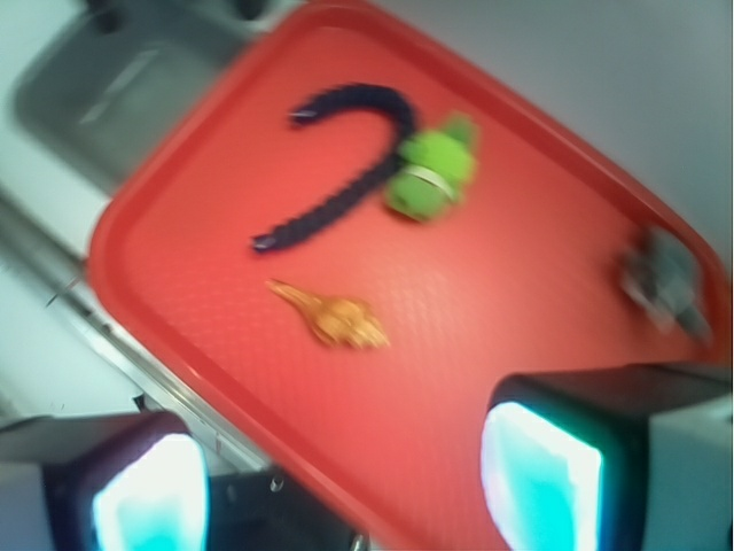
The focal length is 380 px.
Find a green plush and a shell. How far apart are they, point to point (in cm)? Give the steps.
Green plush: pixel (434, 176), depth ~ 23.7 cm
Shell: pixel (333, 319), depth ~ 22.8 cm
Gap across the image ~ 10.9 cm
Depth gap = 23.7 - 22.8 = 0.9 cm
Total distance = sqrt(gap across the image**2 + depth gap**2) = sqrt(10.9**2 + 0.9**2) = 10.9 cm
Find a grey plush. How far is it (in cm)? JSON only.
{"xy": [663, 276], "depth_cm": 22.4}
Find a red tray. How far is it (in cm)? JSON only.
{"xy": [161, 184], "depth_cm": 26.4}
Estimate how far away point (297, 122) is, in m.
0.273
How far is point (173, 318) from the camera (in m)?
0.250
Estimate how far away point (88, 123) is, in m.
0.275
